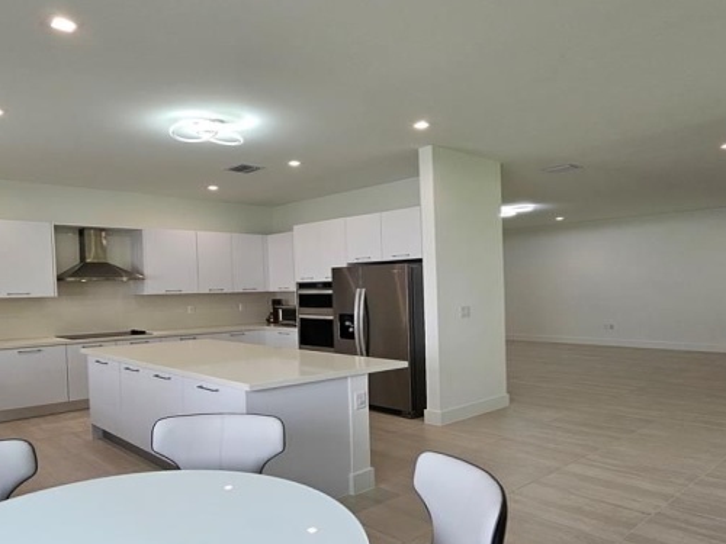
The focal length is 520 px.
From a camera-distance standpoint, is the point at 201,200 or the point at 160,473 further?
the point at 201,200

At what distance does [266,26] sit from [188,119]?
4.68ft

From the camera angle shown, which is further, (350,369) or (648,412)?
(648,412)

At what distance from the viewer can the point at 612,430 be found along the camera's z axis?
4706mm

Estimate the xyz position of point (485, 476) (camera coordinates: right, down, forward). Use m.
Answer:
(0.32, 0.55, 1.40)

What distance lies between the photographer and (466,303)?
5.12m

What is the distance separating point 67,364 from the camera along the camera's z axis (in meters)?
5.23

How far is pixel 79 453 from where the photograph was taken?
3.98m

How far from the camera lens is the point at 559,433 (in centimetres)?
459

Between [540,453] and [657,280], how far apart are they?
7469 mm

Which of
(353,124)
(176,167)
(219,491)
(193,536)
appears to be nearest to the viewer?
(193,536)

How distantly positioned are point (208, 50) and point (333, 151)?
2.16m

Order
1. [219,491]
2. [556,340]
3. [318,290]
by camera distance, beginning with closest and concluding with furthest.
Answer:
[219,491] → [318,290] → [556,340]

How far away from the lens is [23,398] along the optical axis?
4.92 m

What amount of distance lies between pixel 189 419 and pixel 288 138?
2777 millimetres

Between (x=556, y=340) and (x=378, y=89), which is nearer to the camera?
(x=378, y=89)

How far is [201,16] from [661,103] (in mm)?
3184

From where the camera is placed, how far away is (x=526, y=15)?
2.52 m

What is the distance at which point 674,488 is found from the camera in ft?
11.0

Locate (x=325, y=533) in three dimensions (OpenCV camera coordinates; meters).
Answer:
(-0.10, 0.65, 1.26)

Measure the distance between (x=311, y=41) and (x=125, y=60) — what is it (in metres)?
0.99

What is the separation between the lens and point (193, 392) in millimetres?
3218

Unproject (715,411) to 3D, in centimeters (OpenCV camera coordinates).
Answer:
(344, 139, 537)
